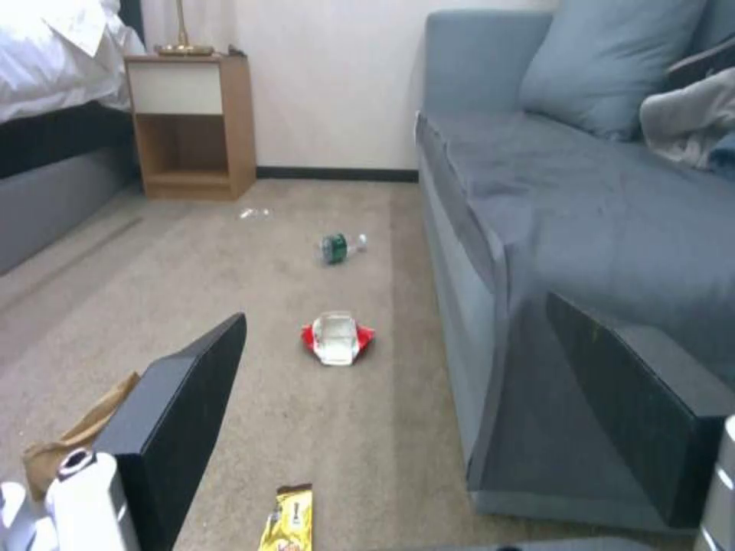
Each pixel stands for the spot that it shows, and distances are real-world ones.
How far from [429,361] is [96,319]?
2.607ft

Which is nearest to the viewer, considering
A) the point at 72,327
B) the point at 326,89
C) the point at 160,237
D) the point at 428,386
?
the point at 428,386

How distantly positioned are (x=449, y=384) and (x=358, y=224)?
775 millimetres

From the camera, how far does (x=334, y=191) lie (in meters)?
1.766

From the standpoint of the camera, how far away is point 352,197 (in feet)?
5.600

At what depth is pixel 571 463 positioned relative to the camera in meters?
0.402

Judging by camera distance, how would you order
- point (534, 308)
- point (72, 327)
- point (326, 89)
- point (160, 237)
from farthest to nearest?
point (326, 89)
point (160, 237)
point (72, 327)
point (534, 308)

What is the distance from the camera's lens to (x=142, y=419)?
8.1 cm

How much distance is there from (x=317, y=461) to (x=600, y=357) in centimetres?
55.4

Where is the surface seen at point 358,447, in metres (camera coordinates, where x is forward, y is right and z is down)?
(0.621, -0.015, 0.217)

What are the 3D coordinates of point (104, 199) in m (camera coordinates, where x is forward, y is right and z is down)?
(1.556, -1.095, -0.226)

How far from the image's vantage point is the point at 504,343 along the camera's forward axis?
1.221 ft

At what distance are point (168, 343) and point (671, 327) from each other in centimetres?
88.5

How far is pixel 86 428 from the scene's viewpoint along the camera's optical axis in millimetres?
581

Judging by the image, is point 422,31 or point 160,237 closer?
point 160,237

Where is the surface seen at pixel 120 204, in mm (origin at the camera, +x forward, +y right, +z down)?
(1575, -1040, -211)

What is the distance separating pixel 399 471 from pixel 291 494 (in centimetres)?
16.7

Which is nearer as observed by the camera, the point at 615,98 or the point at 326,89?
the point at 615,98

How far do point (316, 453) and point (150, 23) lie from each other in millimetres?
1824

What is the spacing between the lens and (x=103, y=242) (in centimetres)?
126.5

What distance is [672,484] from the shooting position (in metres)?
0.081

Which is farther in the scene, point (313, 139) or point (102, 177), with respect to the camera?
point (313, 139)

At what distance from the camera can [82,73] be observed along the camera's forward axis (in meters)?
1.274
